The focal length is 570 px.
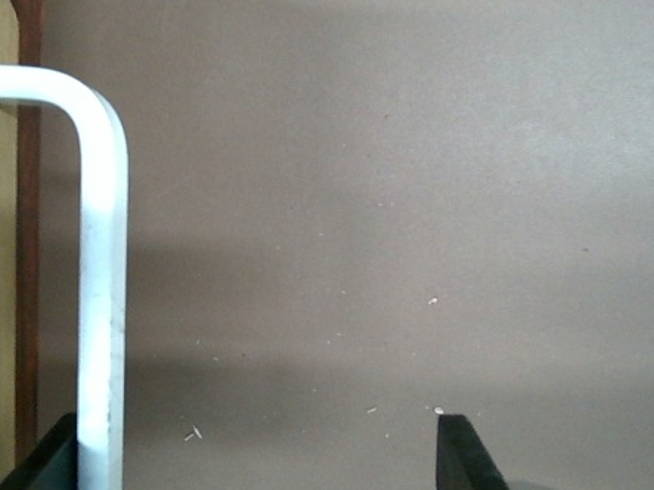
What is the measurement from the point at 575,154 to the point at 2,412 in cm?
25.3

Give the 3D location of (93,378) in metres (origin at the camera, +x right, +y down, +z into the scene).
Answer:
(-0.053, 0.031, 0.130)

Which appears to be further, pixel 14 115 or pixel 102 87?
pixel 102 87

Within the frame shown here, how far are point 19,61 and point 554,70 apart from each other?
22.6 cm

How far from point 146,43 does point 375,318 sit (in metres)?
0.172

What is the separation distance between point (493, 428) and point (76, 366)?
8.21 inches

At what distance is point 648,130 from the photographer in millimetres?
272

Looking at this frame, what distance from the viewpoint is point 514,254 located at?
0.907 ft

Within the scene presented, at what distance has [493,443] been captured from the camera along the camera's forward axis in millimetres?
284

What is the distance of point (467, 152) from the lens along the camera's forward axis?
273 millimetres

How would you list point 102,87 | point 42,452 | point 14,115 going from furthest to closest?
point 102,87, point 14,115, point 42,452

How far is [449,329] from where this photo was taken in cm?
28.0

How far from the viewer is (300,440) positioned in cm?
28.4

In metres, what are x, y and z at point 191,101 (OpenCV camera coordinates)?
(-0.065, -0.069, 0.271)

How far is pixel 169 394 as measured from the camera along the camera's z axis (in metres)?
0.283

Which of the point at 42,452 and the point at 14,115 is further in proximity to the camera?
the point at 14,115

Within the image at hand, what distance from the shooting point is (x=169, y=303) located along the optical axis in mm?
279
